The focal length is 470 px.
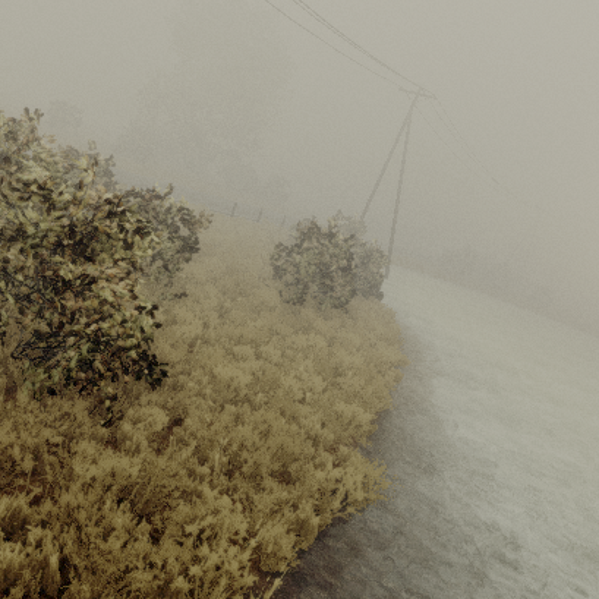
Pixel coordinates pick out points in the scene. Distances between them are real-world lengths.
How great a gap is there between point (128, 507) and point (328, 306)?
34.4ft

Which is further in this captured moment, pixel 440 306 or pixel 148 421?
pixel 440 306

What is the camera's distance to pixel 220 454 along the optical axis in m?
6.13

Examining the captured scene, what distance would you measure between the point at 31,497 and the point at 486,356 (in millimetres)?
18635

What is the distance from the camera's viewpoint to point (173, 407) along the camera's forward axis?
24.1 feet

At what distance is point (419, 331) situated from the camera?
63.2 feet

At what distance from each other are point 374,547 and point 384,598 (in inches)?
28.5

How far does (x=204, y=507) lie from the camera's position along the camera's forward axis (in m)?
5.14

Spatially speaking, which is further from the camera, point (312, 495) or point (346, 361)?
point (346, 361)

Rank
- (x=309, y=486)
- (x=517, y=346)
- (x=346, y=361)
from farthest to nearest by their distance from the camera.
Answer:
(x=517, y=346)
(x=346, y=361)
(x=309, y=486)

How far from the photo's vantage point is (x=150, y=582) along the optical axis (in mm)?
4302

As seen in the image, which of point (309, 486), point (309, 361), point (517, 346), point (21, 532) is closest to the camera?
point (21, 532)

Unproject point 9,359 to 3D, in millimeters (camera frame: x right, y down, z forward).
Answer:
(-3963, 789, 6529)

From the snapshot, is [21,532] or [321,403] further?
[321,403]

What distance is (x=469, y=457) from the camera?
9830 millimetres

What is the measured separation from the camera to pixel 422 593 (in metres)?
5.81

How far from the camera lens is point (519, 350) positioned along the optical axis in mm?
25011

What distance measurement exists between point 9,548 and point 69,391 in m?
2.27

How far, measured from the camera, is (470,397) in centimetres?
1366

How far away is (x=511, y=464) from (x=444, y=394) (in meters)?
2.82

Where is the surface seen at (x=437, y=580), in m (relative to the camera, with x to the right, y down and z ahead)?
(1.69, 3.41, 6.12)
